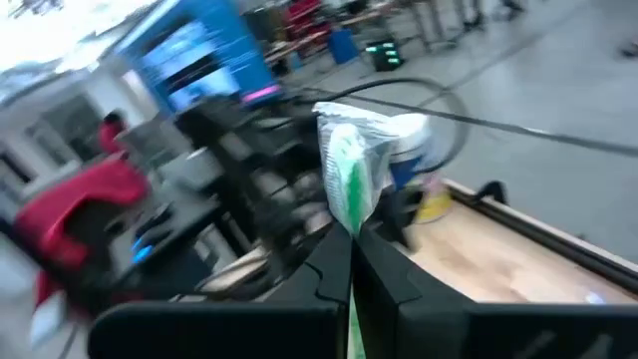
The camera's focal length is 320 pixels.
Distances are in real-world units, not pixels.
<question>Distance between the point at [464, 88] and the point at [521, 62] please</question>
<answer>about 63 cm</answer>
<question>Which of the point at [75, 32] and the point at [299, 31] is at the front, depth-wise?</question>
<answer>the point at [75, 32]</answer>
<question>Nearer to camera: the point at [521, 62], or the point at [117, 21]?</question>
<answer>the point at [521, 62]</answer>
